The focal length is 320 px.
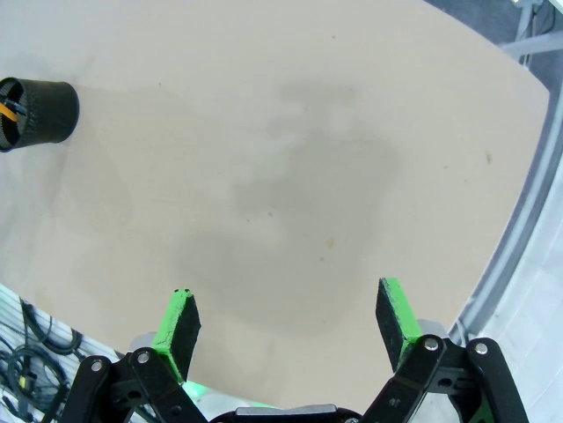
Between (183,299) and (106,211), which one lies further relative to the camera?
(106,211)

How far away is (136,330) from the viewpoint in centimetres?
40.2

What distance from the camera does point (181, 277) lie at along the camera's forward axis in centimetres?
37.7

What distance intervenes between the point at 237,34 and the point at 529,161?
397mm

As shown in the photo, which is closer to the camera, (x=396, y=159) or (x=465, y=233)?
(x=396, y=159)

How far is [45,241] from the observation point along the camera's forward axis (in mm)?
370

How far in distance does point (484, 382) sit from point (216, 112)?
329 millimetres

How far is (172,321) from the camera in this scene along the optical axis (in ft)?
0.359

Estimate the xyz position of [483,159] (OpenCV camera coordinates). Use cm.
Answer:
(24.6, -7.2, 33.4)

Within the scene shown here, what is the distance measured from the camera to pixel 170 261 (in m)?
0.372

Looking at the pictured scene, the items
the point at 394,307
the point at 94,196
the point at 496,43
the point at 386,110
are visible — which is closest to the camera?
the point at 394,307

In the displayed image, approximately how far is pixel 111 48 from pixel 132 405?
37.5 cm

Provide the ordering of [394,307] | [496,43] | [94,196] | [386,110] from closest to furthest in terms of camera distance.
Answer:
1. [394,307]
2. [386,110]
3. [94,196]
4. [496,43]

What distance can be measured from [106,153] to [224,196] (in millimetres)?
157

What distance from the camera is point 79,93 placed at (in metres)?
0.318

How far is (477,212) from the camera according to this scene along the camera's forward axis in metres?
0.353

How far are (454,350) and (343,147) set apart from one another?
275 mm

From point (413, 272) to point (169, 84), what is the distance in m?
0.365

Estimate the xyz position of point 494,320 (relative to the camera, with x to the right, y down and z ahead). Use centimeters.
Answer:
(95.5, 46.0, 116.4)

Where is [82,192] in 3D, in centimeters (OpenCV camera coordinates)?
(-25.4, -3.2, 35.1)

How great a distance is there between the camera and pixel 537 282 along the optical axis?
1.001m

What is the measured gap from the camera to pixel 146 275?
0.378m
